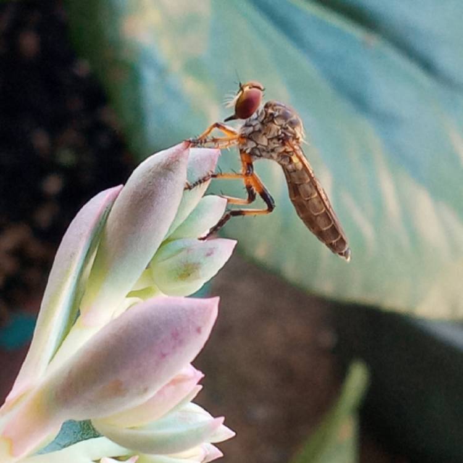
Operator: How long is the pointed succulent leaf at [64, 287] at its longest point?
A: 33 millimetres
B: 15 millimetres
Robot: B
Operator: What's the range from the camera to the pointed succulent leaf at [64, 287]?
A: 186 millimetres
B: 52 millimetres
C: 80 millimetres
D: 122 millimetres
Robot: C
